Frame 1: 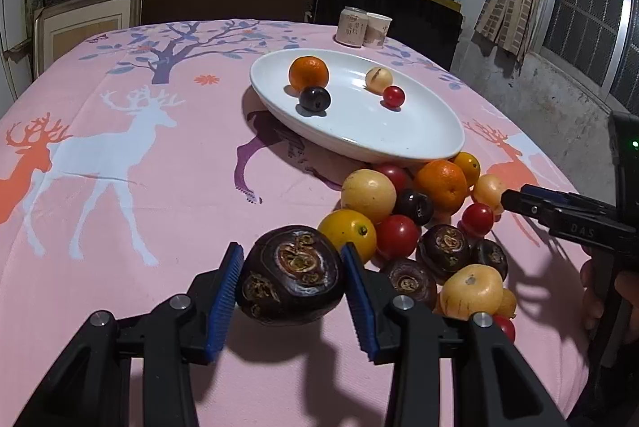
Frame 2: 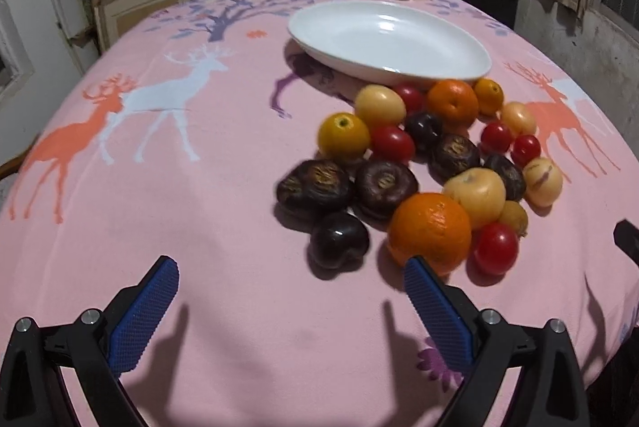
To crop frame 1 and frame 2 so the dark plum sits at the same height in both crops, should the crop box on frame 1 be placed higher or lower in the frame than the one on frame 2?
higher
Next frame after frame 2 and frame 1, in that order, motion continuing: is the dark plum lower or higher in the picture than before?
higher
